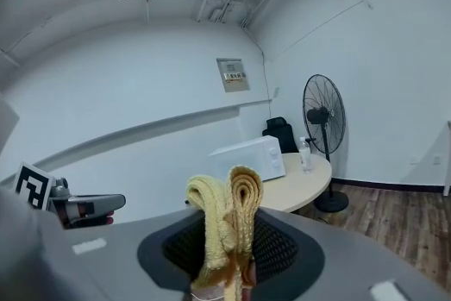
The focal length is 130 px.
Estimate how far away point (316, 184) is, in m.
0.588
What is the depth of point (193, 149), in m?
1.670
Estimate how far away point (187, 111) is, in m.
1.506
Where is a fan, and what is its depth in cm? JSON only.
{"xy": [322, 103], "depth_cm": 108.9}
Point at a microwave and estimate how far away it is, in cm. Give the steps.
Position in the image: (261, 155)
Opposite edges: (213, 171), (281, 154)
Size in pixels = √((281 - 213)² + (171 - 154)²) = 70 px
Real size ≈ 44.0 cm
Depth = focal length × real size / size in pixels = 130 × 44.0 / 70 = 81.7 cm
